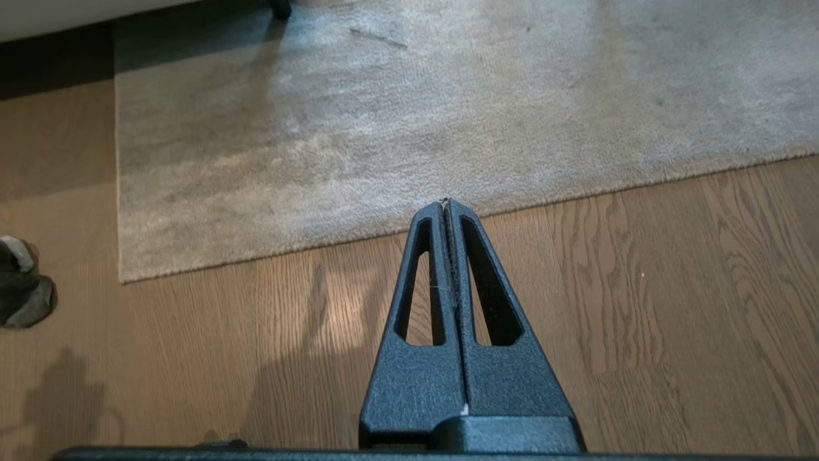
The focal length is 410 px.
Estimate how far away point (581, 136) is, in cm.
68.7
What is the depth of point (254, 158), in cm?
72.4
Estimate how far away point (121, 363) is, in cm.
68.3
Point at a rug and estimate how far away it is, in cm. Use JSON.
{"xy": [322, 120], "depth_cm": 72.9}
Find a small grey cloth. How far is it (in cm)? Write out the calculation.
Position in the image: (27, 289)
Edge pixels: (27, 246), (27, 327)
Size in the image = 327 - 246 = 81 px
True size ≈ 14.0 cm
Distance from the camera = focal length · true size / size in the image = 410 · 14.0 / 81 = 70.9 cm
